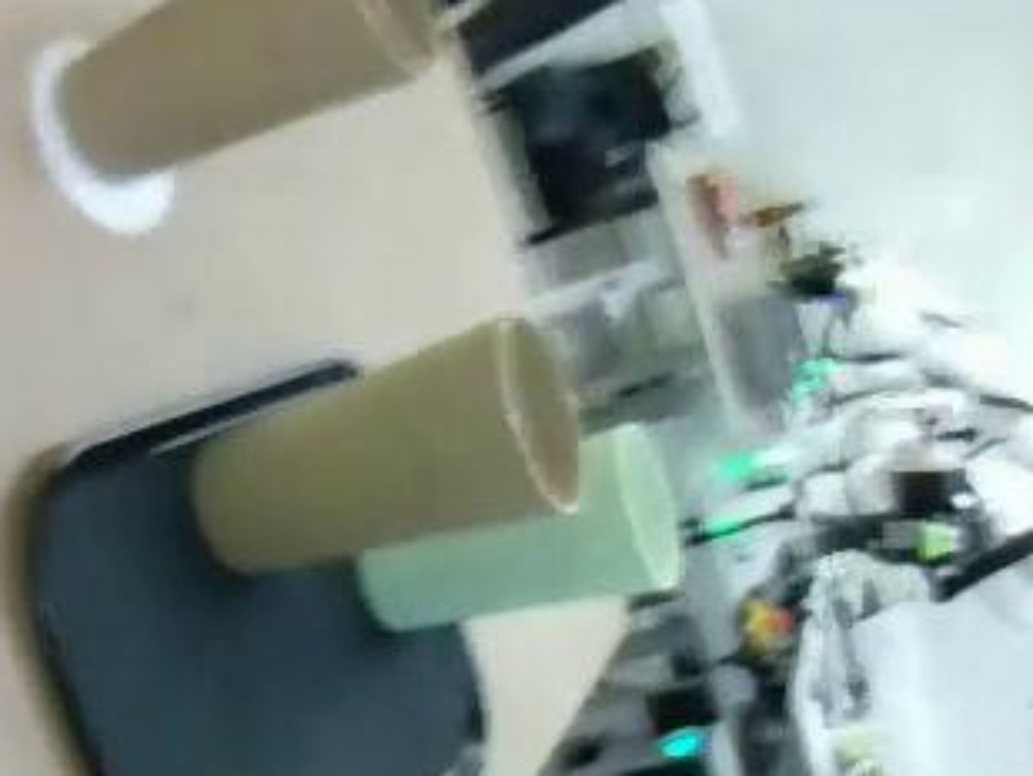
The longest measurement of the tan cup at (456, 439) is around 17.2 cm.
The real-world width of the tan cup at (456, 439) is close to 6.9 cm.
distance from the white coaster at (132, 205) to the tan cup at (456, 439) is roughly 20.1 cm
